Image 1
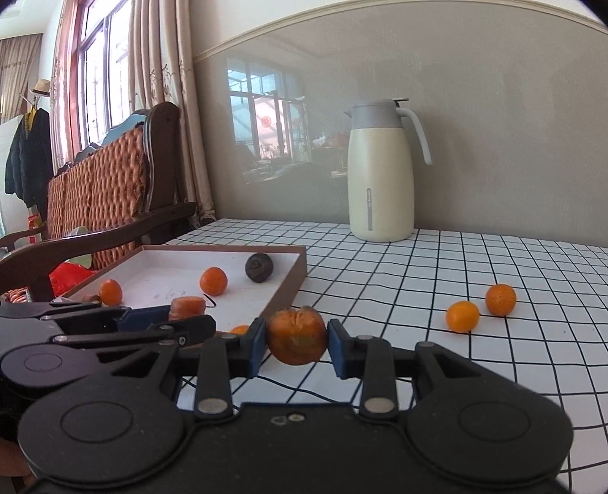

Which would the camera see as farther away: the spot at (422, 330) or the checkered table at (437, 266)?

checkered table at (437, 266)

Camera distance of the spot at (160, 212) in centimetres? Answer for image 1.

71.0

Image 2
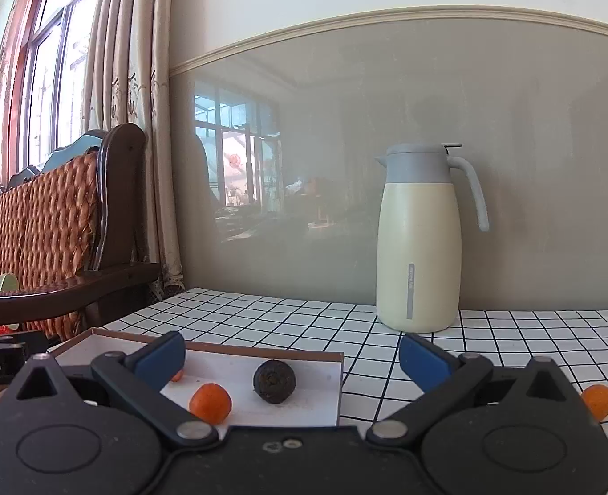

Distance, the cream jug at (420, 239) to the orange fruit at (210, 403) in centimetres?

33.3

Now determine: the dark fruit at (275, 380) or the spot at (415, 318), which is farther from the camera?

spot at (415, 318)

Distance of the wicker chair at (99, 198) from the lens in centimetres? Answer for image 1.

89.1

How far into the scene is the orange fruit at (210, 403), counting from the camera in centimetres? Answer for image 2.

26.2

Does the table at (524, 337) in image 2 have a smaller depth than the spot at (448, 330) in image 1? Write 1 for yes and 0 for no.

0

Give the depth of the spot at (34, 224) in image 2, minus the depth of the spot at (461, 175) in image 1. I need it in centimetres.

23.5

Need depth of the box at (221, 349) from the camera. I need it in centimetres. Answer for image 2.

34.4

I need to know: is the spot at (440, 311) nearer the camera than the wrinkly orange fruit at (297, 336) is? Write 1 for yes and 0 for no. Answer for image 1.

0

